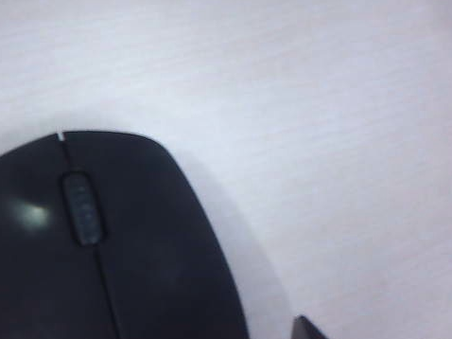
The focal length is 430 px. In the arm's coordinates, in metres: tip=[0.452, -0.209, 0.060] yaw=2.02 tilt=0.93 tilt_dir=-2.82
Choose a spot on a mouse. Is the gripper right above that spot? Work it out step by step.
Mouse: pixel (95, 273)
Where the gripper would land: (126, 321)
Gap right in the image: about -0.008 m
Gap up in the image: about 0.009 m
Image right, in the arm's axes = (cos(yaw), sin(yaw)) = (cos(2.02), sin(2.02)) = (-0.434, 0.901)
Image up, in the arm's axes = (-sin(yaw), cos(yaw)) = (-0.901, -0.434)
Move = gap right * image right + gap up * image up = -0.008 * (-0.434, 0.901) + 0.009 * (-0.901, -0.434) = (-0.005, -0.011) m
Goal = tip + move = (0.452, -0.209) + (-0.005, -0.011) = (0.447, -0.220) m
Distance to move = sqrt((-0.005)^2 + (-0.011)^2) = 0.012 m
Lined up (within 0.02 m)? 0.012 < 0.02, so yes
